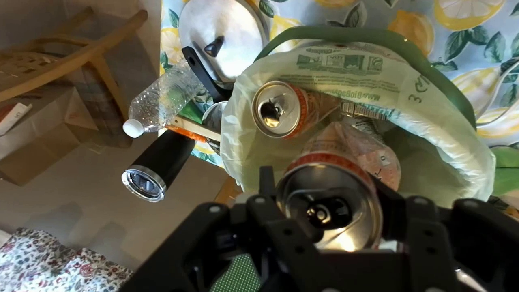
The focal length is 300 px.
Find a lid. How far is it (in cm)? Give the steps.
Pixel: (132, 126)
Endpoints: (126, 121), (140, 135)
Size in the image = √((140 - 126)² + (135 - 121)²) = 20 px
True size ≈ 2.9 cm
Distance from the camera = focal length · true size / size in the image = 300 · 2.9 / 20 = 43.5 cm
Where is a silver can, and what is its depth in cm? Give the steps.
Pixel: (285, 110)
Endpoints: (252, 109), (318, 109)
Size in the image = 318 - 252 = 66 px
True size ≈ 6.6 cm
Distance from the camera = focal length · true size / size in the image = 300 · 6.6 / 66 = 30.0 cm
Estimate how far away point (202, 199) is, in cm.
155.5
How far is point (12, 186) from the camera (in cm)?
142.7
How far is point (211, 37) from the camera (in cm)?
49.5
